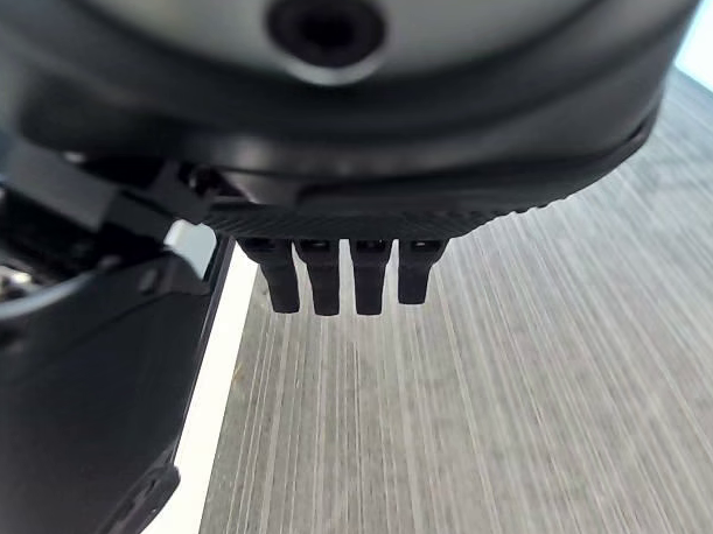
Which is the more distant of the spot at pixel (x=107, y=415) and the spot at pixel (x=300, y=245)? the spot at pixel (x=300, y=245)
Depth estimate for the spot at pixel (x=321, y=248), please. approximately 4.9in
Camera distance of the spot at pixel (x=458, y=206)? approximately 2.5in
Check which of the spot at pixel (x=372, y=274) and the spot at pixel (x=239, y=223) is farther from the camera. the spot at pixel (x=372, y=274)
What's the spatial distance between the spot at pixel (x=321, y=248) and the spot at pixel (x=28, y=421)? approximately 3.4in
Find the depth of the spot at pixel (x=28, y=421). approximately 1.9in
